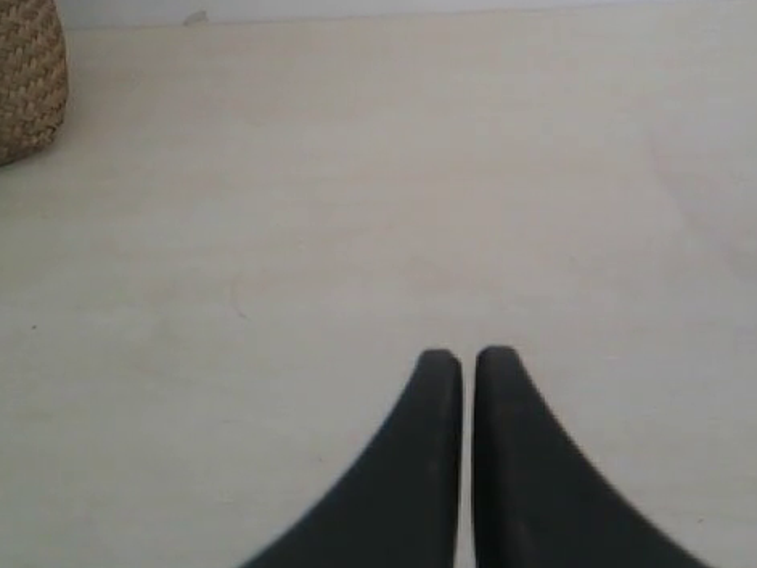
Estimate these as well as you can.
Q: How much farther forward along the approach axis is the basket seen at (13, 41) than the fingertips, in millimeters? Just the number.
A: 361
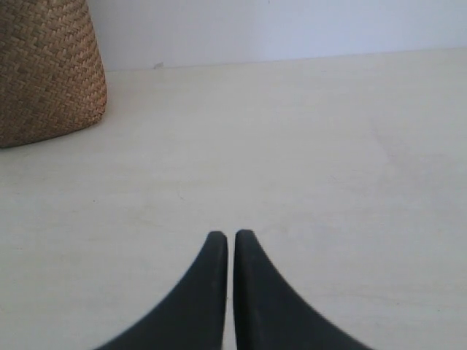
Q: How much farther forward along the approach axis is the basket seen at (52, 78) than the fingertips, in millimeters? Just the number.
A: 359
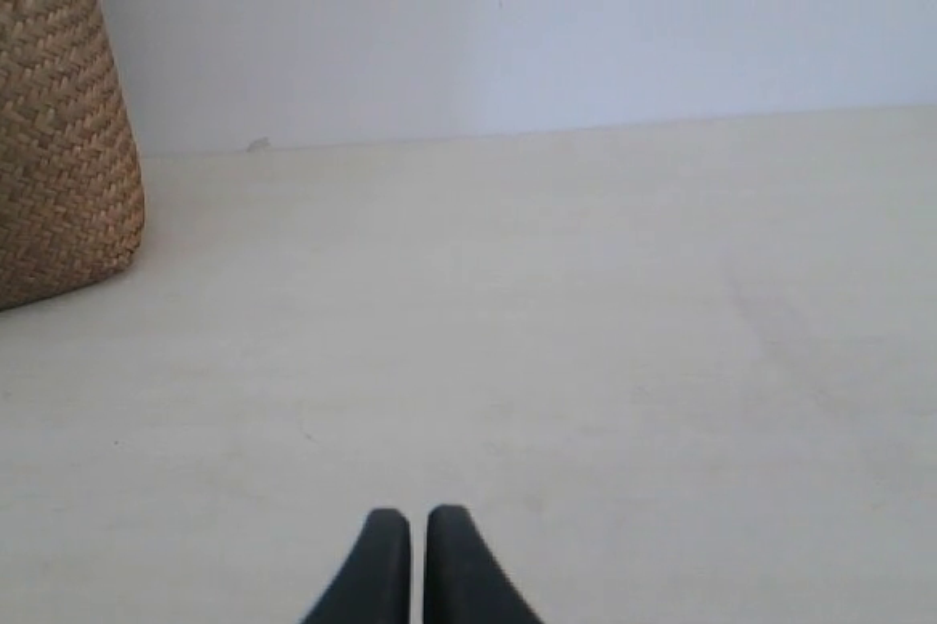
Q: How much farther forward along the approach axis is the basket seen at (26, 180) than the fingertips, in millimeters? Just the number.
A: 359
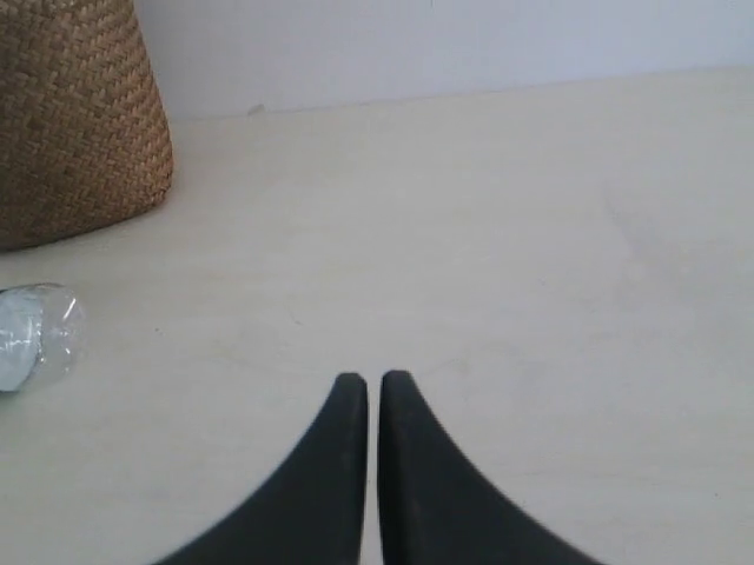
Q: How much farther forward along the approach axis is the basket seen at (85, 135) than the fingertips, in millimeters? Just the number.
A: 358
